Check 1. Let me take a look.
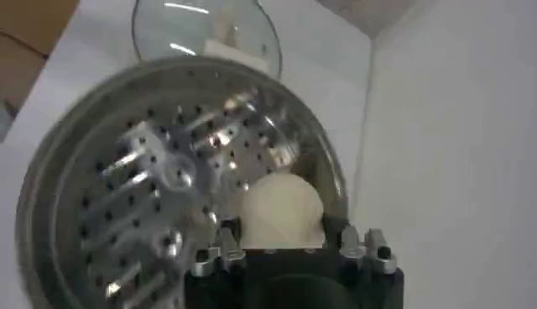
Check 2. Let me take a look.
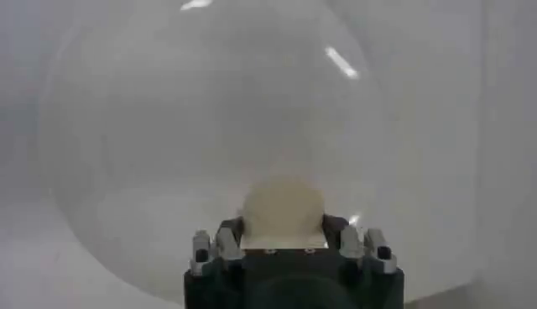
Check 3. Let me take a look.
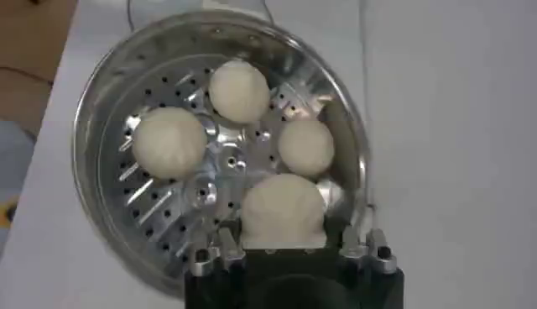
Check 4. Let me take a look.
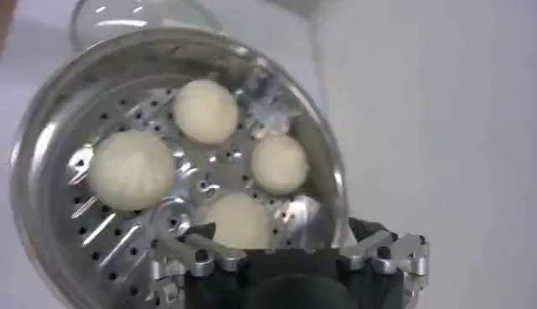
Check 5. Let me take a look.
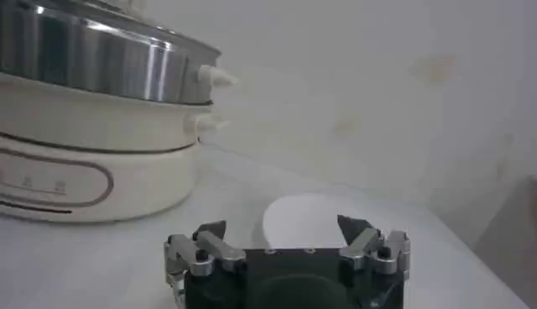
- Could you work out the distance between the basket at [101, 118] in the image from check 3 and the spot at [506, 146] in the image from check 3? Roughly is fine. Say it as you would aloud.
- seventy-one centimetres
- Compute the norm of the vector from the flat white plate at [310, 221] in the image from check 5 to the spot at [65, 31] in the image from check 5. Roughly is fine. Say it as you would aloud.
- thirty-eight centimetres
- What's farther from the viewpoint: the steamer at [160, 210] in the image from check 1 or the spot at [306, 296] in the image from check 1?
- the steamer at [160, 210] in the image from check 1
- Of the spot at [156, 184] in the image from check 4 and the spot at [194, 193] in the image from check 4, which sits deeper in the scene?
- the spot at [194, 193] in the image from check 4
